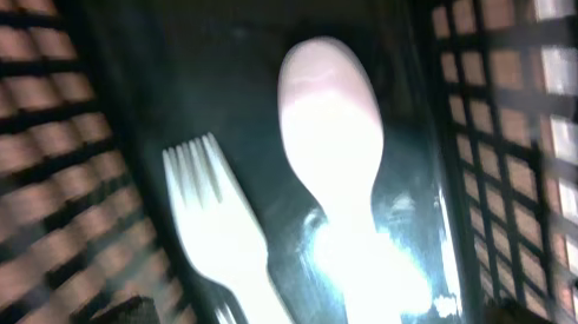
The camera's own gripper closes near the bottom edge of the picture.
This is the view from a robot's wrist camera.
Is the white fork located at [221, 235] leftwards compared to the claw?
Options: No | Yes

Yes

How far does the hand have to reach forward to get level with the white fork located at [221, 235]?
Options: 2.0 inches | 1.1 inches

2.0 inches

